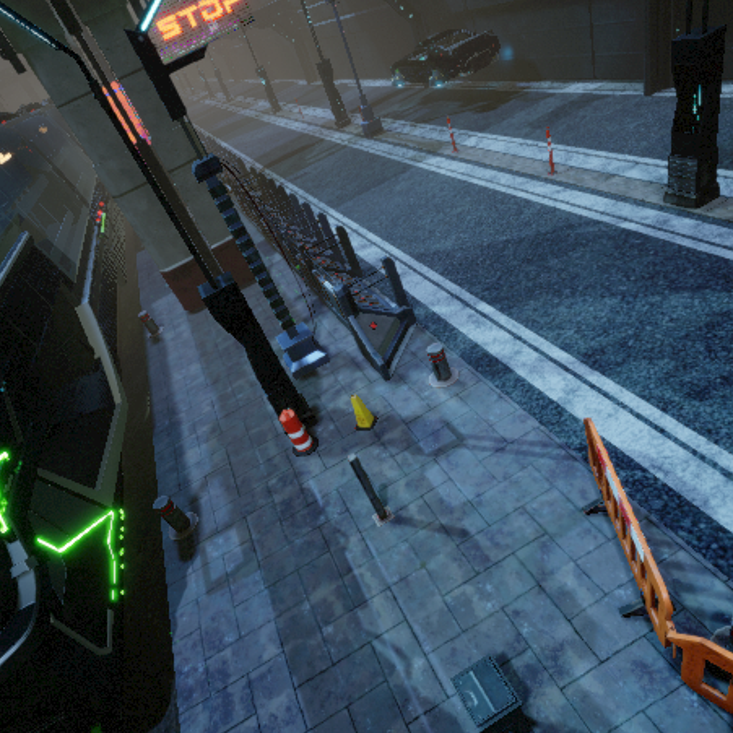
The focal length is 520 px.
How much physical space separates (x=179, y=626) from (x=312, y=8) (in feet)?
119

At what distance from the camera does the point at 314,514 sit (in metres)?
6.44

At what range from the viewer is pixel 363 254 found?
1217 cm

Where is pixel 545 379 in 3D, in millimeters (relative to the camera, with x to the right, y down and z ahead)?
(2378, 200, 6925)

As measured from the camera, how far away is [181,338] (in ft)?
39.5

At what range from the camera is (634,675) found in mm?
3945

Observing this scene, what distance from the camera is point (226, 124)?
3730cm

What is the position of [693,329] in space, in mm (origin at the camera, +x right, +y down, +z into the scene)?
(4192, -452, 6728)

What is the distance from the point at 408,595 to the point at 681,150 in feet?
26.7

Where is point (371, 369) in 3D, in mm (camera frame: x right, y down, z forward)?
(78, 86, 8481)

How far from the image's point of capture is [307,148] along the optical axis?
2260 centimetres

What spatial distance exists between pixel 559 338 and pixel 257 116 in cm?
3320

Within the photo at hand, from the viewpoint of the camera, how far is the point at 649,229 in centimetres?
887

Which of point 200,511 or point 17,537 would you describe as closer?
point 17,537

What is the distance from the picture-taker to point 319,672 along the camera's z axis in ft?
15.8

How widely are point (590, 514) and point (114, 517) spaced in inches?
253

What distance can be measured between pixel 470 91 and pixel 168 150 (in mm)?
13455

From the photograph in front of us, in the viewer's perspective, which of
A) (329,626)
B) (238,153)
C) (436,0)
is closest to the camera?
(329,626)

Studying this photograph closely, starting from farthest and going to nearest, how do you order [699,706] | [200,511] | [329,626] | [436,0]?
1. [436,0]
2. [200,511]
3. [329,626]
4. [699,706]

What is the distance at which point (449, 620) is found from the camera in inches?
189

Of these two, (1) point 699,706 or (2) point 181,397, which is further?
(2) point 181,397

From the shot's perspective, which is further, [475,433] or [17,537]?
[475,433]

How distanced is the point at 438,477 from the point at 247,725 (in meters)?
3.25
